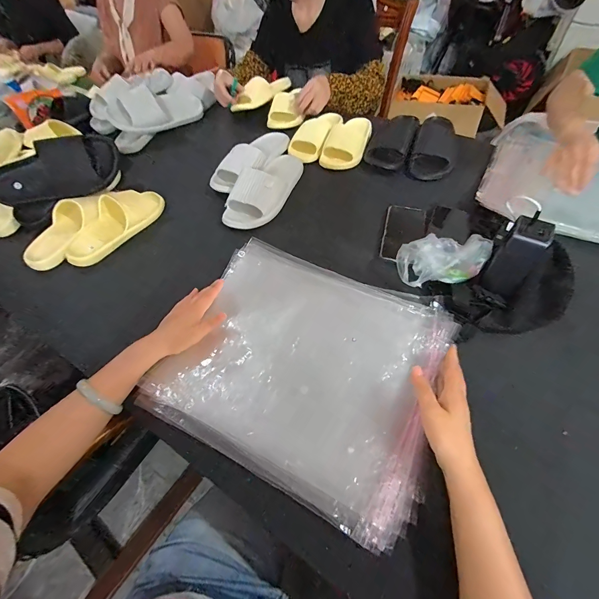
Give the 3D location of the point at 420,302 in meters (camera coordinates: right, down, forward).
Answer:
(0.197, 0.005, 0.493)

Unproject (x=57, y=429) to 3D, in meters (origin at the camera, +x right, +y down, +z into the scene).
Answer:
(-0.294, 0.158, 0.367)

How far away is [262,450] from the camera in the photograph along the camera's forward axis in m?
0.387

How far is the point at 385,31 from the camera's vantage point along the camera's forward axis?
1.258 metres

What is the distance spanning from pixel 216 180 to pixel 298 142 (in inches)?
9.86

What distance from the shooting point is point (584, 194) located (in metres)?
0.801

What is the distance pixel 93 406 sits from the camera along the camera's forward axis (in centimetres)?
39.2

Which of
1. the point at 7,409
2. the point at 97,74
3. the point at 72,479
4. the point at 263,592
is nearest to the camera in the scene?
the point at 263,592

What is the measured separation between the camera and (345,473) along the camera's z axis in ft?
1.189

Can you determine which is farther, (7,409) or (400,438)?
(7,409)

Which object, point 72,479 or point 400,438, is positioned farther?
point 72,479

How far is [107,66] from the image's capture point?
155.4 centimetres

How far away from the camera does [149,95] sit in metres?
0.881

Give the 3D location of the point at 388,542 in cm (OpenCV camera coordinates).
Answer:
(9.7, 26.5, 32.9)

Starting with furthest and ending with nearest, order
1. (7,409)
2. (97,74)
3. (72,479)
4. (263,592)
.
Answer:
(97,74), (7,409), (72,479), (263,592)

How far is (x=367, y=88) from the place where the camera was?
3.154 ft

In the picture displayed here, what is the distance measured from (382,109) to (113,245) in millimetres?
1249

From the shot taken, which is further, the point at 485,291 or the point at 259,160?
the point at 259,160

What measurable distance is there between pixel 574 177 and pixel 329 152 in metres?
0.497

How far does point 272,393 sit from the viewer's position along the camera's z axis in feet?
1.403

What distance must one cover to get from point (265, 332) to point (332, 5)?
3.910ft

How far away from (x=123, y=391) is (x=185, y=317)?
134mm

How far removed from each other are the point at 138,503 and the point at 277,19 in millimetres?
1741
